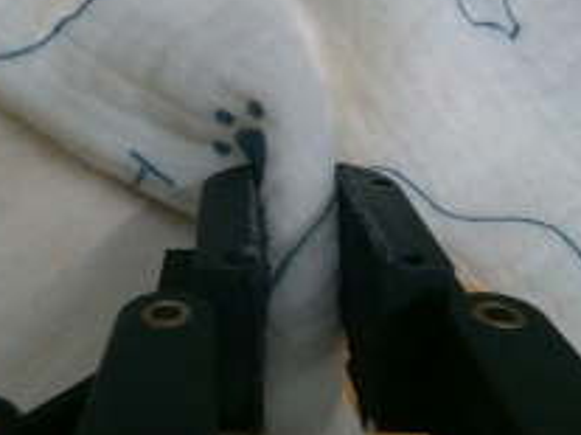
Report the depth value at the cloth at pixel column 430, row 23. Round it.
Roughly 11 centimeters from the viewpoint.
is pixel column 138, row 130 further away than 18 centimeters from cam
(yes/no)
no
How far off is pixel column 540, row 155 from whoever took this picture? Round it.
I'd say 11 centimeters.
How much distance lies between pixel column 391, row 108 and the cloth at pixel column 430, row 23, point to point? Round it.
Roughly 2 centimeters.
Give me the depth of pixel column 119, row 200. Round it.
I'd estimate 10 centimeters.
